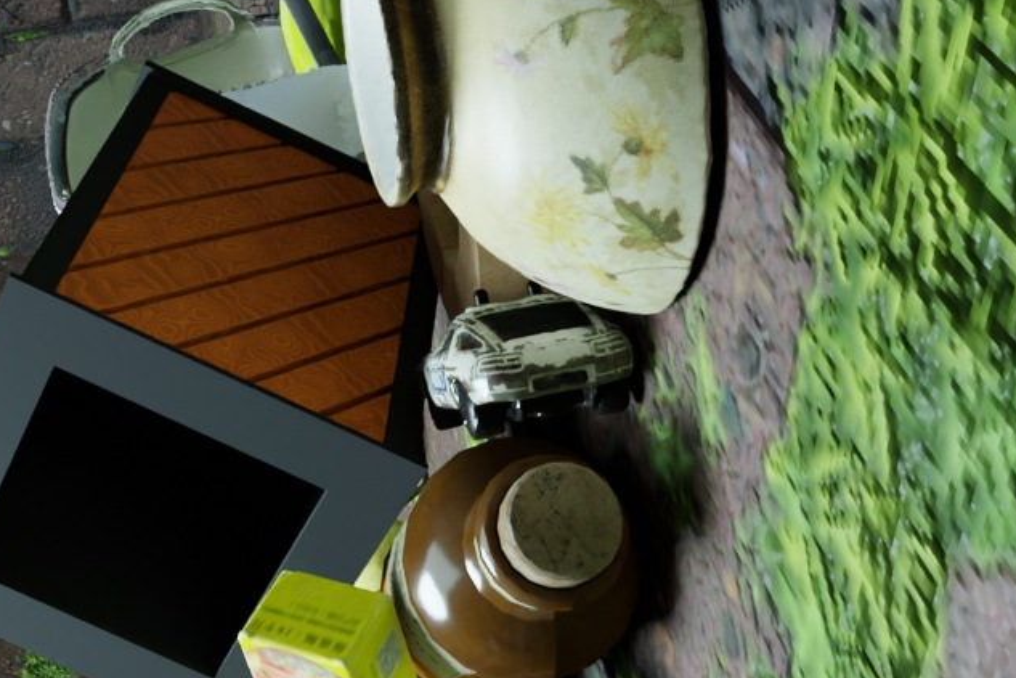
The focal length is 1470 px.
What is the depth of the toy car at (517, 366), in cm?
43.2
